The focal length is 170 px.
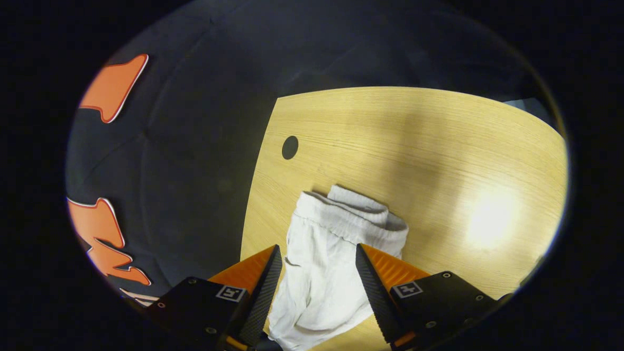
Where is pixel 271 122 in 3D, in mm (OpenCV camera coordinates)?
(-106, -156, 414)

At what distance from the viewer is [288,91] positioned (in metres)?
0.400

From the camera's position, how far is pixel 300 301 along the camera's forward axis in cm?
25.3

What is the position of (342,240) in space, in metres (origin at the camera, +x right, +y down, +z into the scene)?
(0.038, 0.093, 0.196)

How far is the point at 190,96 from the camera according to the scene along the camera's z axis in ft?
0.727

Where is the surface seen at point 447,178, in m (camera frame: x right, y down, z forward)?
(0.155, 0.004, 0.149)

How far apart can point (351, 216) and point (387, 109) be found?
7.02 inches

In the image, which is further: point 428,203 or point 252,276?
point 428,203

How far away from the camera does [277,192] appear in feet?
1.164

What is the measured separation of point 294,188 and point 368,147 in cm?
16.5

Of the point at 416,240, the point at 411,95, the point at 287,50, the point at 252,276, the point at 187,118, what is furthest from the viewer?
the point at 287,50

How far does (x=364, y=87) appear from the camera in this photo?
0.242 meters

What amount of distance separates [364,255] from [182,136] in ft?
1.146

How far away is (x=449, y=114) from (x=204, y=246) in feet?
1.897

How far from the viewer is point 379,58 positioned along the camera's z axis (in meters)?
0.349

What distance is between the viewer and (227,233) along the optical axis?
39.7cm

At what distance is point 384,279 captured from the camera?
0.254 ft

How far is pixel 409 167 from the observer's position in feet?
0.603

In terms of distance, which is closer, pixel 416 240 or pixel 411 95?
pixel 416 240

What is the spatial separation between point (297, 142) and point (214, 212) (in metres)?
0.274

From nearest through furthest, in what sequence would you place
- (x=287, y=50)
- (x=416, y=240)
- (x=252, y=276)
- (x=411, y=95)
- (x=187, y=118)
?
(x=252, y=276)
(x=416, y=240)
(x=411, y=95)
(x=187, y=118)
(x=287, y=50)

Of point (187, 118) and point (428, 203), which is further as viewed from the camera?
point (187, 118)

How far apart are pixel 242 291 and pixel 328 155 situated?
0.245m
